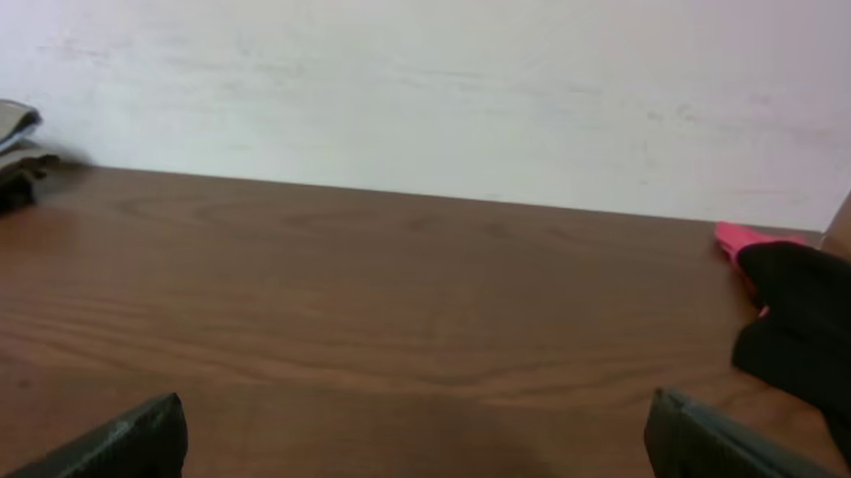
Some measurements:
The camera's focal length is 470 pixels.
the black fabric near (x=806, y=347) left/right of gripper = right
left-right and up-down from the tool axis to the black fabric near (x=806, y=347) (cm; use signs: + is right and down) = (33, 16)
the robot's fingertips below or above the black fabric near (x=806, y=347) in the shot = below
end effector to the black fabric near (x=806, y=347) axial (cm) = 25
